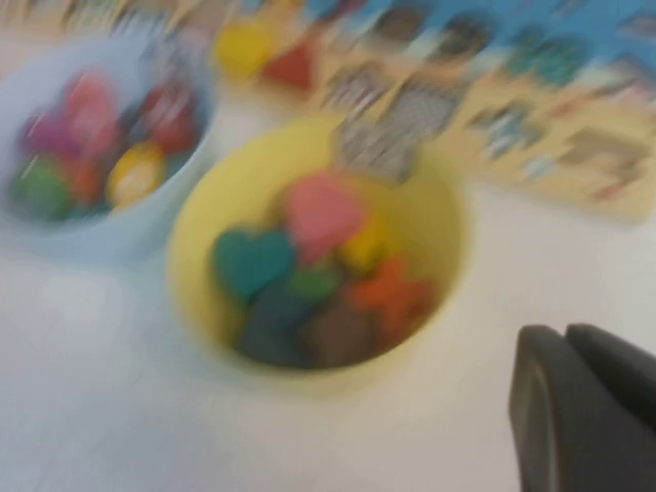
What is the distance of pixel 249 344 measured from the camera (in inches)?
9.82

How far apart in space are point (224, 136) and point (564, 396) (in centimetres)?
29.3

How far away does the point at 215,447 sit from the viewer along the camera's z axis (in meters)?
0.25

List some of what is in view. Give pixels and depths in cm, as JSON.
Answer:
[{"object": "yellow bowl", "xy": [195, 236], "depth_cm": 27.8}]

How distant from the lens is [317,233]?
274mm

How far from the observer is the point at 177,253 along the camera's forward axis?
0.887 feet

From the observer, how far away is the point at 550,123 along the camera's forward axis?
0.32 meters

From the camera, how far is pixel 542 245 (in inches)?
11.34

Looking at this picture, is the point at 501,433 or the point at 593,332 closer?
the point at 593,332

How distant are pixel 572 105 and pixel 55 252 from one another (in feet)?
0.89

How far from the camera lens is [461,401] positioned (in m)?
0.25

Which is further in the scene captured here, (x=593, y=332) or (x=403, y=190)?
(x=403, y=190)

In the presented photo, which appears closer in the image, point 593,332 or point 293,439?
point 593,332

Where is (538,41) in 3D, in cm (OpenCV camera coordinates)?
(12.5, -12.1, 35.7)

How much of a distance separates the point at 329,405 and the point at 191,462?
0.06 meters

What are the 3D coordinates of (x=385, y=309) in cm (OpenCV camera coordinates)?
(2.7, 2.3, 25.4)

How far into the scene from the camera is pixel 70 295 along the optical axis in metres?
0.30

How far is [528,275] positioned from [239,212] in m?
0.14
